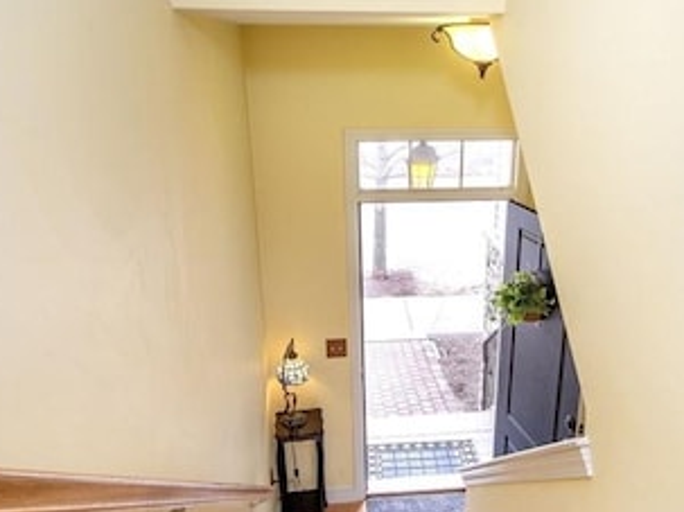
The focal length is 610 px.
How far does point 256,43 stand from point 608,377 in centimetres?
274

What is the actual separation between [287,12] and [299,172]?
185 centimetres

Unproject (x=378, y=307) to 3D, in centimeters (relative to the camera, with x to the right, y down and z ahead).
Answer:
(51, 67, 782)

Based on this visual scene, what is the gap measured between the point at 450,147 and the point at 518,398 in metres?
1.60

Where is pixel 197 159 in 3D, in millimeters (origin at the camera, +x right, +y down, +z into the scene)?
(-478, -332, 2120)

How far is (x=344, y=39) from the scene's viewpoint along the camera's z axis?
3.39 meters

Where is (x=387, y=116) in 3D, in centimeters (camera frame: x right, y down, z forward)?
(28, -82, 351)

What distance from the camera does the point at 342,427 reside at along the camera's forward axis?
4.21 metres

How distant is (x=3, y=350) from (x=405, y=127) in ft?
9.43

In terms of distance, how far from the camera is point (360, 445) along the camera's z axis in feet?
14.0

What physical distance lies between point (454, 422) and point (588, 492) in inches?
161

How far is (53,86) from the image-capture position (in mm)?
1089

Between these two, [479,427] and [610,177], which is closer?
[610,177]

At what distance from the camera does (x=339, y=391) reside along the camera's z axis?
4.10 m

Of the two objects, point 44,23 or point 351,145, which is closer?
point 44,23

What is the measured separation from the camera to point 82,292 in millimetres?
1201

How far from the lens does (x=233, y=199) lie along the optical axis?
9.46 ft

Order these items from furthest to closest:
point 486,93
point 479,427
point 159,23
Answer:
point 479,427 > point 486,93 > point 159,23

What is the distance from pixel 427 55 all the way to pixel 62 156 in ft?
8.85

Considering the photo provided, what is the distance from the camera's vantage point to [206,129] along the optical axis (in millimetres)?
2266

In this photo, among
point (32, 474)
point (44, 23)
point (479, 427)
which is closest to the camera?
point (32, 474)

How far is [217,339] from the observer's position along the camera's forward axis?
7.85 ft

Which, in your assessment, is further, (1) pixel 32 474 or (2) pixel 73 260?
(2) pixel 73 260
